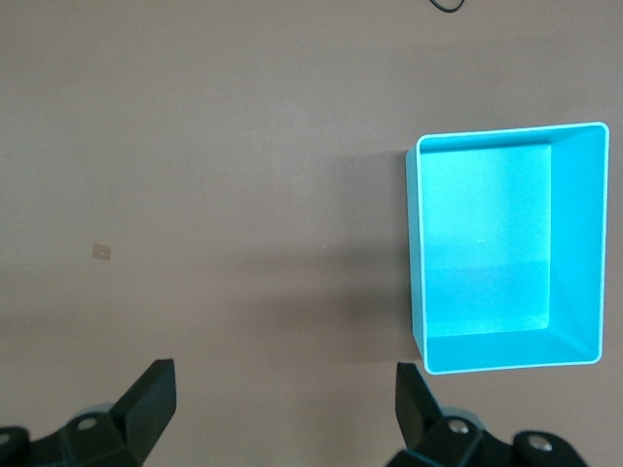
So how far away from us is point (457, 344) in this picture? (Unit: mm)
about 576 millimeters
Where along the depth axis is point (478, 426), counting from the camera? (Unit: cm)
about 10.6 centimeters
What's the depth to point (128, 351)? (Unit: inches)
about 24.1 inches
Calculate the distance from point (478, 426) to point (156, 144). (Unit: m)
about 0.579 meters
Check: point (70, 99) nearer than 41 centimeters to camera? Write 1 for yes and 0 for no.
0
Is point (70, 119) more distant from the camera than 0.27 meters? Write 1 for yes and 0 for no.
1
